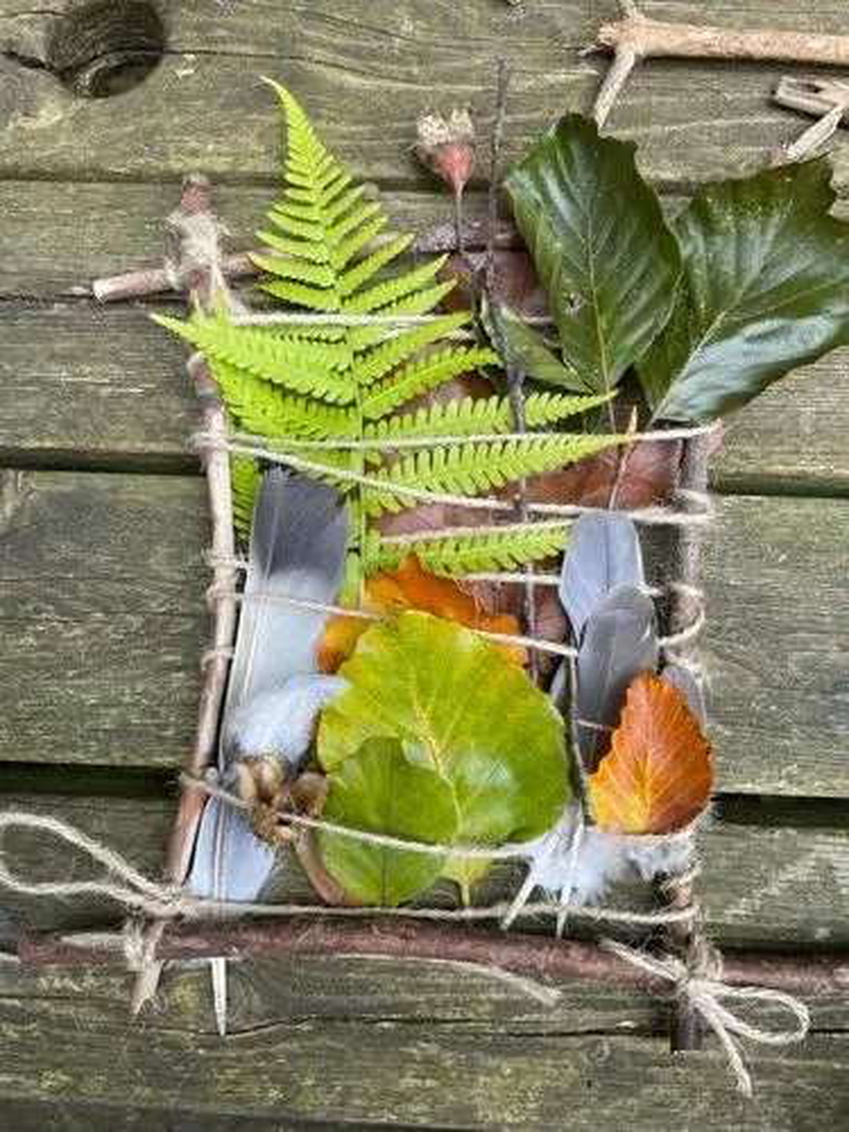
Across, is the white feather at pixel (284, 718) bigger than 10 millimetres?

Yes

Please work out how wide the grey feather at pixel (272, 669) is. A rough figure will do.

About 33 millimetres

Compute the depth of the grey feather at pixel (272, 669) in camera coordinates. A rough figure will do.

About 628 millimetres

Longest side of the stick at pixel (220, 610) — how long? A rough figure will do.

About 269 millimetres

